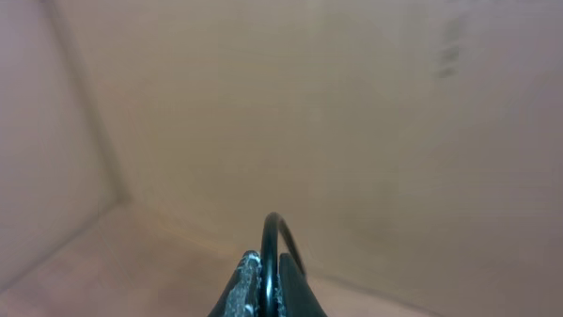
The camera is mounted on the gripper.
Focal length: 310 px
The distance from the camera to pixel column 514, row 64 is 38.0cm.
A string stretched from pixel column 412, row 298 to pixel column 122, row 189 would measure 90.8cm.
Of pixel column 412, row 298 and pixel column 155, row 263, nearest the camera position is pixel column 412, row 298.
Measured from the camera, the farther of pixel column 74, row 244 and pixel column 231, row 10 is pixel column 74, row 244.
